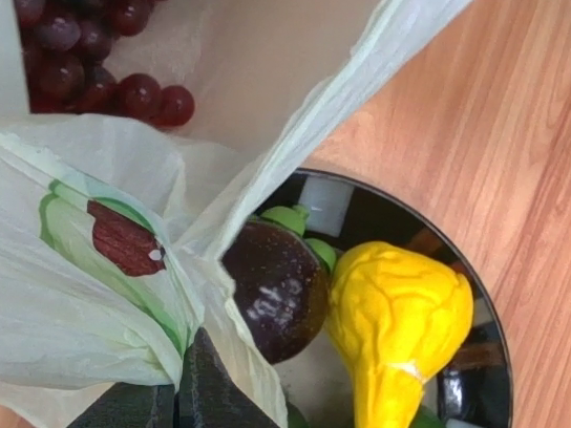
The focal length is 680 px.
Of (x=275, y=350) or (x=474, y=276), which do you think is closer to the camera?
(x=275, y=350)

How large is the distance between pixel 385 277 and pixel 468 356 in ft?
0.268

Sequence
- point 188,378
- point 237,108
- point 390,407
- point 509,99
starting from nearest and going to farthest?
point 188,378
point 390,407
point 237,108
point 509,99

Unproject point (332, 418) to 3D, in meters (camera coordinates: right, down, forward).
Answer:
(0.022, 0.101, 0.337)

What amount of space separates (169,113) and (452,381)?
18.8cm

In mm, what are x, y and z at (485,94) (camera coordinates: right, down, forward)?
(100, -61, 375)

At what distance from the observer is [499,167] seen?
1.227ft

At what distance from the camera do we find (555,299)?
0.376m

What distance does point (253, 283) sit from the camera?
0.919ft

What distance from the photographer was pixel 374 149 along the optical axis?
362mm

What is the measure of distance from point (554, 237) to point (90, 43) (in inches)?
10.00

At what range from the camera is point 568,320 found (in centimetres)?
37.7

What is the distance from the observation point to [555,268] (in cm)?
37.7

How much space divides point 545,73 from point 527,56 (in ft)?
0.043

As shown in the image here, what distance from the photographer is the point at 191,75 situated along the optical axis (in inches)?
13.54

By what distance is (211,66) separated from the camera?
13.59 inches

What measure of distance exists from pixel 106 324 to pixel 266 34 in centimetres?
24.9

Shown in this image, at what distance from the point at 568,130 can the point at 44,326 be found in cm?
32.9

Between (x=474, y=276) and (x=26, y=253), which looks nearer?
(x=26, y=253)

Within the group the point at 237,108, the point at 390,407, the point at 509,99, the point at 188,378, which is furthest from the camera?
the point at 509,99

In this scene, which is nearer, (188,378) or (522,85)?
(188,378)

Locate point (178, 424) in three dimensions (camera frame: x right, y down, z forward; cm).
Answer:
(-1.5, 2.9, 9.1)

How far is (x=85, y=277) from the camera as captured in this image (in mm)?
121
